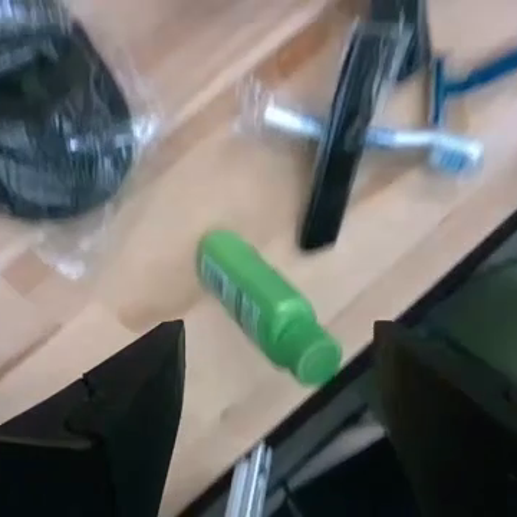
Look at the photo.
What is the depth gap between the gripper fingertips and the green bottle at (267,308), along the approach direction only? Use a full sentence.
The approach depth from the fingertips to the green bottle at (267,308) is about 8.6 centimetres.
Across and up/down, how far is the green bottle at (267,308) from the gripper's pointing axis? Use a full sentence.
The gripper should go 0.4 centimetres to the right and 3.2 centimetres down.
